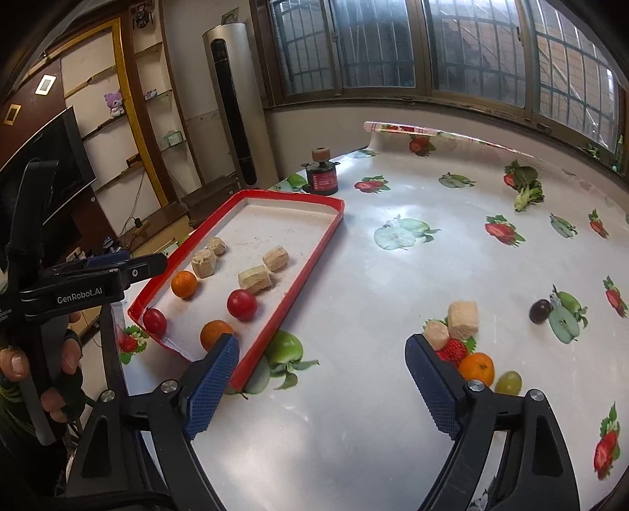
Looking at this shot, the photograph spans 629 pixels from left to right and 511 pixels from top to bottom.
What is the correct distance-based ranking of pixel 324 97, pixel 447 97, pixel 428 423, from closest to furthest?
pixel 428 423 < pixel 447 97 < pixel 324 97

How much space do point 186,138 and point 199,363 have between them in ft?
6.836

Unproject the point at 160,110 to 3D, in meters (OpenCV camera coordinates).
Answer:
(-1.284, -1.290, 1.304)

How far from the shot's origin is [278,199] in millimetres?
402

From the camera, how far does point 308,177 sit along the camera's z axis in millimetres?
434

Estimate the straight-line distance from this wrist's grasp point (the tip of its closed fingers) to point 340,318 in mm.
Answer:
114

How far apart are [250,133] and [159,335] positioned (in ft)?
6.187

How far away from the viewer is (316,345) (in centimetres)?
22.2

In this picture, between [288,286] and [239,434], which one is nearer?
[239,434]

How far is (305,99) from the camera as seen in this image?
1631 mm

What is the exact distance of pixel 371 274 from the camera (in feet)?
0.916

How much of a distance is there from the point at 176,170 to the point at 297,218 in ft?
6.317

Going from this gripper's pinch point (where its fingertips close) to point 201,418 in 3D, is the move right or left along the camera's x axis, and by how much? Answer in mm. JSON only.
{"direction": "left", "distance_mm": 44}

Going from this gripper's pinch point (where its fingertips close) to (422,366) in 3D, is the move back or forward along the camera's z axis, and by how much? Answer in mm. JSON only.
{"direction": "back", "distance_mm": 38}

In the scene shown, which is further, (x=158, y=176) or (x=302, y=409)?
(x=158, y=176)

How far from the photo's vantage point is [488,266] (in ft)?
0.844

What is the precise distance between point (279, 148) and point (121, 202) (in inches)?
58.90

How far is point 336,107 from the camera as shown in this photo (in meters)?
1.394

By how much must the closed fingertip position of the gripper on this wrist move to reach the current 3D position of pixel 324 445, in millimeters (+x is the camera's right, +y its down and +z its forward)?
(2, 99, 23)

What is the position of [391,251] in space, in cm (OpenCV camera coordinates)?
(9.2, -2.4, 30.4)

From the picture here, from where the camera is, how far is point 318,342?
0.735 ft

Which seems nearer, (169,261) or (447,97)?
(169,261)

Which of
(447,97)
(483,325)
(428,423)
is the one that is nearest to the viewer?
(428,423)

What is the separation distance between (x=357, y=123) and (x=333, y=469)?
1699 millimetres

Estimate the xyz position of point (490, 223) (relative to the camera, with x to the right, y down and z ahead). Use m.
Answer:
(0.281, -0.078, 0.323)

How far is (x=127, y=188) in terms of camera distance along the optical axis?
1420mm

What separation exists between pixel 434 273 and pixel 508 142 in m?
1.178
